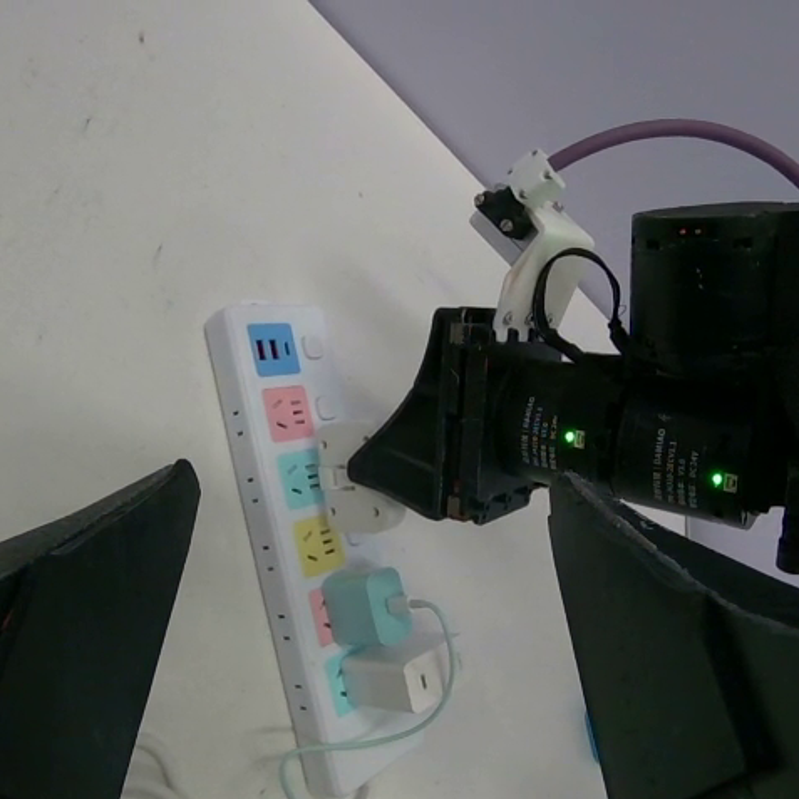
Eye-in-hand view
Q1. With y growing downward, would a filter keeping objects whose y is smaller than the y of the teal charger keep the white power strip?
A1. yes

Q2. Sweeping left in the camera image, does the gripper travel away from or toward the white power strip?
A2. toward

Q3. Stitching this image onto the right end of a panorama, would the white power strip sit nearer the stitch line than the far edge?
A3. yes

